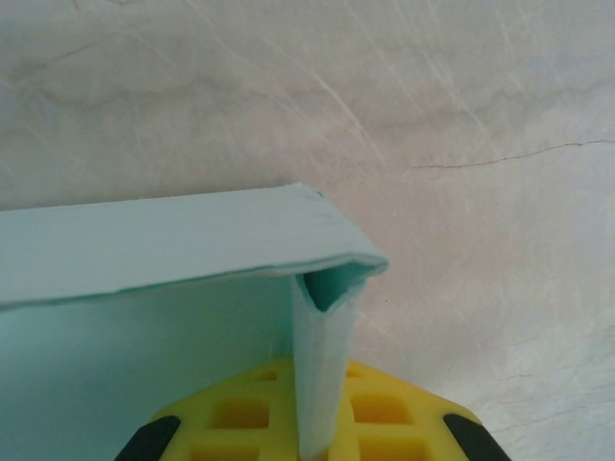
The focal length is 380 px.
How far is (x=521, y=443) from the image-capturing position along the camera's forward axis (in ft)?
0.54

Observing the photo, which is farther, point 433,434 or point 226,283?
point 226,283

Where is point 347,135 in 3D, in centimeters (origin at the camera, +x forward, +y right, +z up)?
(8.3, 1.0, 2.1)

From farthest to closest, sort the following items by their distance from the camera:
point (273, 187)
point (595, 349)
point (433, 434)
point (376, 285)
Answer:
point (595, 349)
point (376, 285)
point (273, 187)
point (433, 434)

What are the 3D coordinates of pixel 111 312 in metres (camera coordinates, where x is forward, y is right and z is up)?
(0.076, -0.039, -0.016)

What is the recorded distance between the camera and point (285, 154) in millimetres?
79

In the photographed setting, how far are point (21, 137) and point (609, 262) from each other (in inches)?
7.25

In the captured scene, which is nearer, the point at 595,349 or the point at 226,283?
the point at 226,283

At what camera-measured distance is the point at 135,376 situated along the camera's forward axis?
83 mm

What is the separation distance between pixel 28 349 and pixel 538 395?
0.18 m

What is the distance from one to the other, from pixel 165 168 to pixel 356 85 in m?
0.04

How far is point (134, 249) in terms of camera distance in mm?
54

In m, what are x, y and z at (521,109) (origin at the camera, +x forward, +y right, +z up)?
(0.100, 0.058, 0.033)

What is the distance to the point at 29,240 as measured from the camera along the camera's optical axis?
0.183 ft

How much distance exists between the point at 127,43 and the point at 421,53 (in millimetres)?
60

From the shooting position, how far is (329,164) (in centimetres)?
8.4

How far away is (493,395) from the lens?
142 mm

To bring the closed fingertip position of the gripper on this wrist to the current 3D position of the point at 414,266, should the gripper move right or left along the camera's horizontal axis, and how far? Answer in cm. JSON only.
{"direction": "right", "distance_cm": 2.9}

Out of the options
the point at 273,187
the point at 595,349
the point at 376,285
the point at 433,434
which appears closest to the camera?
the point at 433,434

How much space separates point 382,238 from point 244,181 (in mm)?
40

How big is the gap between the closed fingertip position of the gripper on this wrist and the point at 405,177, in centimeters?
5.4

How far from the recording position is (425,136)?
9.1cm

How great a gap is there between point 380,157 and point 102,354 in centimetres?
7.5

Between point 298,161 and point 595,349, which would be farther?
point 595,349

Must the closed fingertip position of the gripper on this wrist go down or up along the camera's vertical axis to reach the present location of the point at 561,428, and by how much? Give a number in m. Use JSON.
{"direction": "down", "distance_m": 0.057}

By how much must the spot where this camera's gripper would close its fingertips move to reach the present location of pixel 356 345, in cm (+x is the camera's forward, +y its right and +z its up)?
(1.3, 1.3, 0.3)

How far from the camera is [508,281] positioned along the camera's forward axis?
0.12 metres
